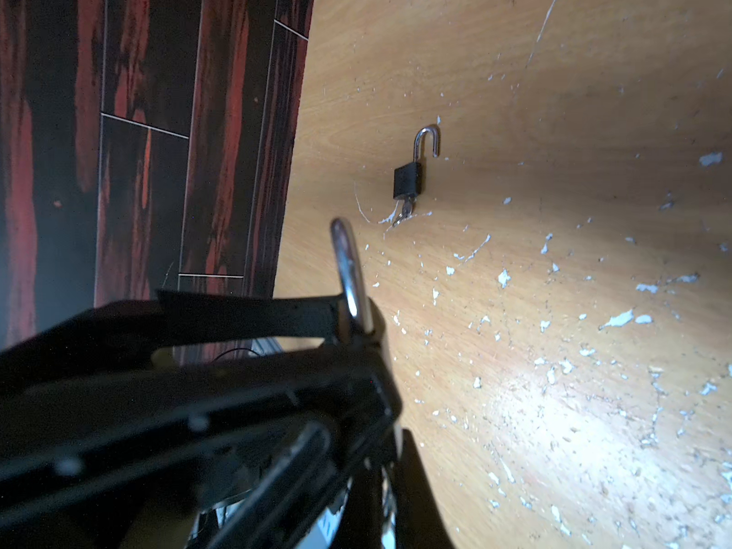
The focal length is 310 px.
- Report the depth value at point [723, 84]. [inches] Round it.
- I'd estimate 5 inches.
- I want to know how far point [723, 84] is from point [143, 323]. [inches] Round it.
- I'd say 10 inches.
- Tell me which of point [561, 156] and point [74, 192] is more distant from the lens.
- Looks like point [74, 192].
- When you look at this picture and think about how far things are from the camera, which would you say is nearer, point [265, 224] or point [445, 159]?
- Point [445, 159], by the look of it.
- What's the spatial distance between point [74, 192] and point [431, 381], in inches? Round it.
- Around 23 inches.
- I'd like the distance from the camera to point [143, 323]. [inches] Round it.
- Approximately 3 inches.
